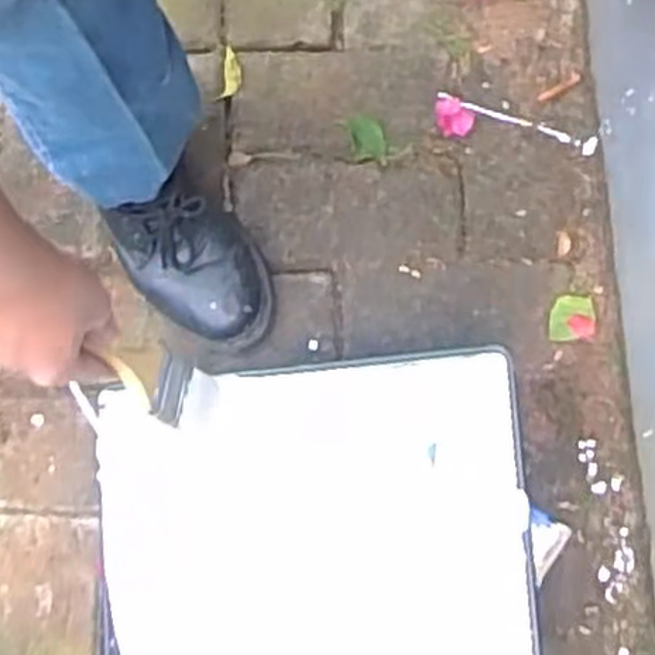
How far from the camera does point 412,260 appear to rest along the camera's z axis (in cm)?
90.4

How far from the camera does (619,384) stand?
0.85 meters

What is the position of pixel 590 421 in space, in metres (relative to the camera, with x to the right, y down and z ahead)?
(0.226, 0.081, 0.857)

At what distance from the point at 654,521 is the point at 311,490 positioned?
277 millimetres

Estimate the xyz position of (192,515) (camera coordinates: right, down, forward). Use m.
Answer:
(-0.112, 0.157, 0.836)

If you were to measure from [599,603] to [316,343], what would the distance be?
0.32 m

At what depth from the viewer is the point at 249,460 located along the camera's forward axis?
84.4 cm

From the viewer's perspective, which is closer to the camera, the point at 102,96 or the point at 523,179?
the point at 102,96

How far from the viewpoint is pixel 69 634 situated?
33.30 inches

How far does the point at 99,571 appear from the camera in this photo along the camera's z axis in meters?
0.85

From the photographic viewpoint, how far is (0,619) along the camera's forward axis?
2.784ft

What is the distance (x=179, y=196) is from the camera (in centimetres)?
82.5

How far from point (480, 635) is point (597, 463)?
179mm

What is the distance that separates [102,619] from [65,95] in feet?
1.43

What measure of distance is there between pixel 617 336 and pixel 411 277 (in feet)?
0.61

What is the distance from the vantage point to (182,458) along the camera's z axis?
843mm

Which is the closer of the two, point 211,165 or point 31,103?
point 31,103

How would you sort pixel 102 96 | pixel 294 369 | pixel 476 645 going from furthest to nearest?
pixel 294 369 → pixel 476 645 → pixel 102 96

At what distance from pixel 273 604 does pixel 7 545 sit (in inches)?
9.44

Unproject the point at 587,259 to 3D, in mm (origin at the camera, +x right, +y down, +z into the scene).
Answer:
(235, -62, 894)

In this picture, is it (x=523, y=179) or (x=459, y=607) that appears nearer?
(x=459, y=607)

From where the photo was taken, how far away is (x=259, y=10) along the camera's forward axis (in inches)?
37.95

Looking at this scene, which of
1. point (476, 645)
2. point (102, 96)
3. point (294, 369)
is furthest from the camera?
point (294, 369)
